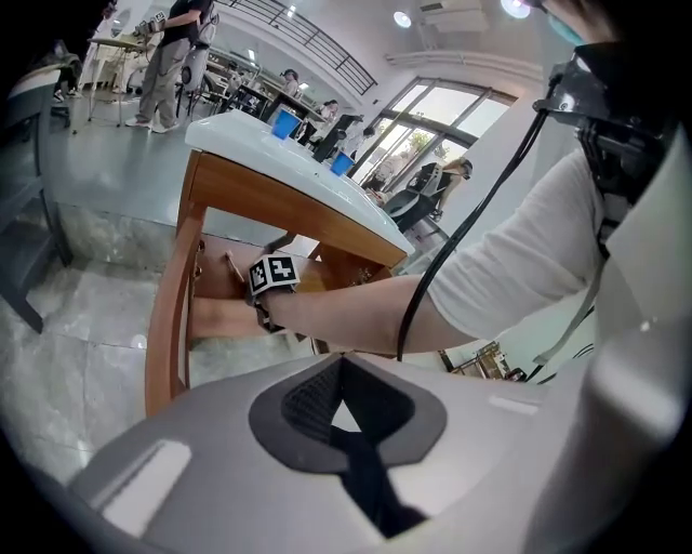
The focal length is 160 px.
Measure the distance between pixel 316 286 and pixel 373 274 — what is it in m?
0.230

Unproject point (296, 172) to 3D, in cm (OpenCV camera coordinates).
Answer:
(-6.6, -14.7, 20.7)

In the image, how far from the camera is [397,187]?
3162 mm

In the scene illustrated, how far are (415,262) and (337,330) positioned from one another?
6.370 feet

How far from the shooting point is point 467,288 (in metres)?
0.168

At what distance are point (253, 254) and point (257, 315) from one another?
10.81 inches

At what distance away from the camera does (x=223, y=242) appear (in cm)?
45.7

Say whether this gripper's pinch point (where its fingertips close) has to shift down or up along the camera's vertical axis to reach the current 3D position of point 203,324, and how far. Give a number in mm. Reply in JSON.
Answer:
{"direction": "down", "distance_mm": 134}

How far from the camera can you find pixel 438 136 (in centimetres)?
255.3

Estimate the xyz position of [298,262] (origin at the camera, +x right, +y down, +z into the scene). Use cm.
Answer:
(-18.3, -5.4, 66.1)

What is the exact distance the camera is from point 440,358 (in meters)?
2.046

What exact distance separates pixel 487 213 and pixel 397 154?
2568 mm

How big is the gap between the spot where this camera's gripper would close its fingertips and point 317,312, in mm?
149

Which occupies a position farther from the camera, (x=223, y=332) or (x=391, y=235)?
(x=223, y=332)

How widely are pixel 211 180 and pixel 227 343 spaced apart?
73.3 cm

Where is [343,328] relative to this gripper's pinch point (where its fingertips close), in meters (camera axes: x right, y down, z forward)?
(-0.008, 0.024, 0.120)

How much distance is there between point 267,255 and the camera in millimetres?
293

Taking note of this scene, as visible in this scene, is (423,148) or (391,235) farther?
(423,148)

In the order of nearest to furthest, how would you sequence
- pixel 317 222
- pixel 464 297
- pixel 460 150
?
pixel 464 297
pixel 317 222
pixel 460 150

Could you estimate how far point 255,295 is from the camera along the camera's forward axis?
1.007 ft

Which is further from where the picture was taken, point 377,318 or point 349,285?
point 349,285

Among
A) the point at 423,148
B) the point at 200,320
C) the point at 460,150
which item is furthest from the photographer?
the point at 423,148

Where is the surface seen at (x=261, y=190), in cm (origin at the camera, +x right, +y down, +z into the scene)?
(-11.6, -11.9, 20.1)

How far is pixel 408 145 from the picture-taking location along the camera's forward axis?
119.84 inches

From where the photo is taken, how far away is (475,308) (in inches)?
6.33

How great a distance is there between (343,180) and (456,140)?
3.691 meters

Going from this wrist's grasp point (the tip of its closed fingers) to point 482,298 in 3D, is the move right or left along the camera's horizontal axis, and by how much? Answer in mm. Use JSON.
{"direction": "right", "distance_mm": 155}
